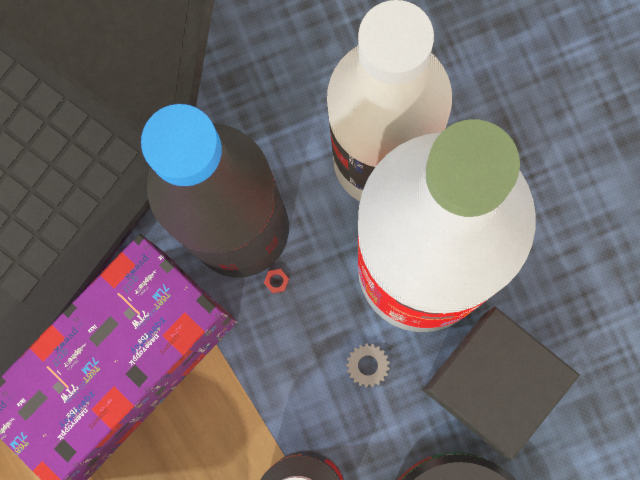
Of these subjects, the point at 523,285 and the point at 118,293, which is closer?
the point at 118,293

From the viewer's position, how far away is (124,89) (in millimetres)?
642

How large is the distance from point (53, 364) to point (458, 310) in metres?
0.22

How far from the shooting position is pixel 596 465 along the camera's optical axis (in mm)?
651

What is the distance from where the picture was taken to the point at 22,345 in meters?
0.66

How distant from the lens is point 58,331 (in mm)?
597

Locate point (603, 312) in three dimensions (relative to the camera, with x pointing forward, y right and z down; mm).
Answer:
(663, 166, 42)

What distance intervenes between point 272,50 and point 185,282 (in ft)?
0.56

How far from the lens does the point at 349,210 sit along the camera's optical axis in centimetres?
67.6

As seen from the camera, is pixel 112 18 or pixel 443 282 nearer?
pixel 443 282

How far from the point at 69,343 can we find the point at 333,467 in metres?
0.16

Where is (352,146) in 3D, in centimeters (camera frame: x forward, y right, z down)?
(54.0, 1.6, -4.5)

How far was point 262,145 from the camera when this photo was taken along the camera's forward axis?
0.68 metres

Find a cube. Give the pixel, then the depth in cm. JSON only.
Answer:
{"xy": [501, 382], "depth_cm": 60.2}

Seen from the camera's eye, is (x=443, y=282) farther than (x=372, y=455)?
No

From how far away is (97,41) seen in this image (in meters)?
0.62

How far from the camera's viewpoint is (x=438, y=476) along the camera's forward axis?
0.62 meters

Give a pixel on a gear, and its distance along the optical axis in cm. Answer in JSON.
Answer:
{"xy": [375, 355], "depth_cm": 65.7}

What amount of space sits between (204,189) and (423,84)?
0.10 m
